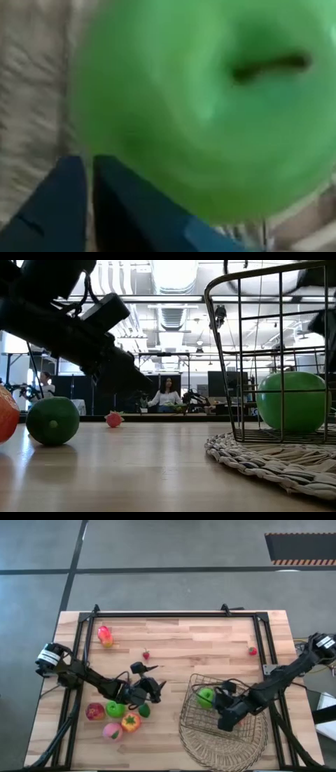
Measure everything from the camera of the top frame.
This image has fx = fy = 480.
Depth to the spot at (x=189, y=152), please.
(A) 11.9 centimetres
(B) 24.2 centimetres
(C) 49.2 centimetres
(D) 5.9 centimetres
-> A
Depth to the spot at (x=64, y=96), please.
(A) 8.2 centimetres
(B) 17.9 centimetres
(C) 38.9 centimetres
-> B
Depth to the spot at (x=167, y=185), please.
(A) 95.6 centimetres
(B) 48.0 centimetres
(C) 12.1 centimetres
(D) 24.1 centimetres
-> C
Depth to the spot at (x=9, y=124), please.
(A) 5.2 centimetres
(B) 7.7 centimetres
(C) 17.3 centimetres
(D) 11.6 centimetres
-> C
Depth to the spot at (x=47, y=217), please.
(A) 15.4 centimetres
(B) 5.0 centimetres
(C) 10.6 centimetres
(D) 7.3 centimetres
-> D
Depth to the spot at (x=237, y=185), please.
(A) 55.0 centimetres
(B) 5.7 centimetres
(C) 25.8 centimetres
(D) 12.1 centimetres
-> D
